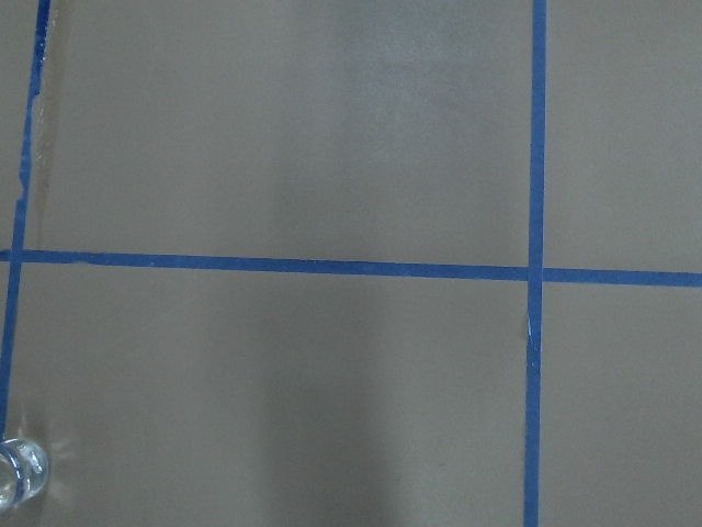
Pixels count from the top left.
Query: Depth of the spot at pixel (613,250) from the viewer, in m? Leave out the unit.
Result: 0.366
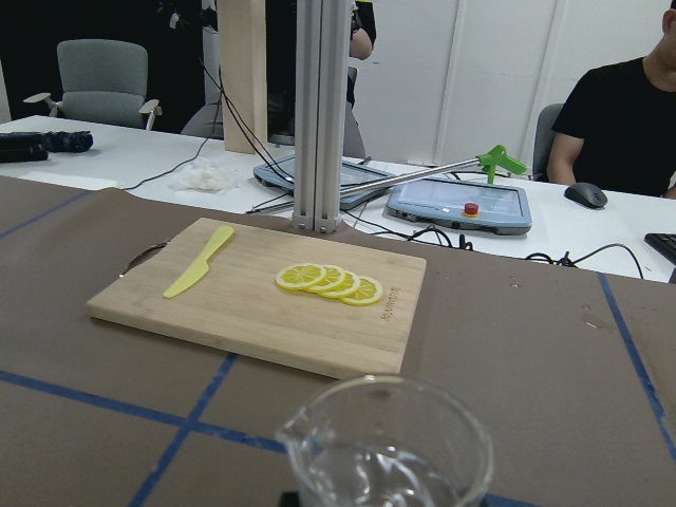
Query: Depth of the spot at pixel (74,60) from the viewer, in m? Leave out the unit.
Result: 2.433
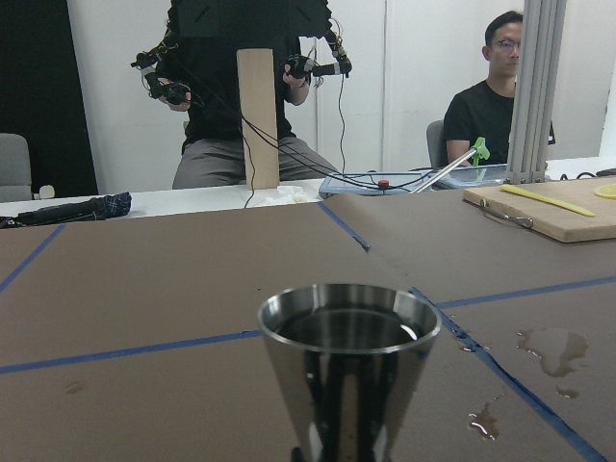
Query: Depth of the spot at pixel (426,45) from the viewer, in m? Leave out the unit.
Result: 2.679
